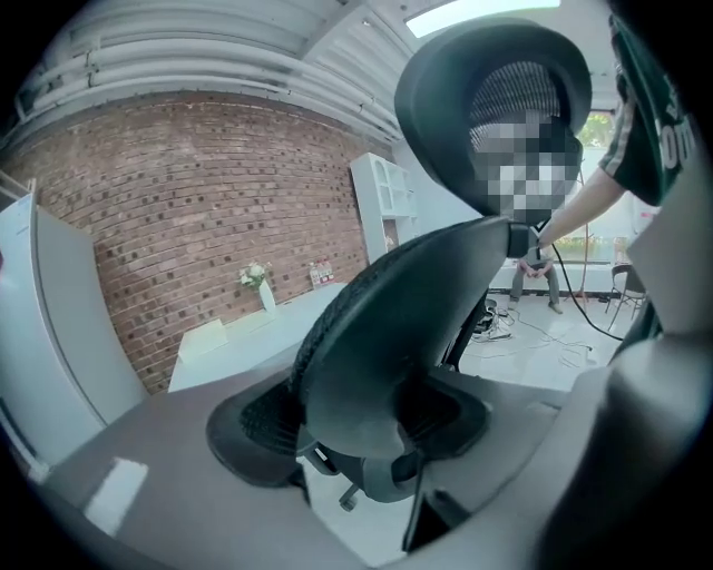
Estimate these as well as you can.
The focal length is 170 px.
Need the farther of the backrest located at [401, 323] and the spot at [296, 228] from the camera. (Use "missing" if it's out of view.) the spot at [296, 228]
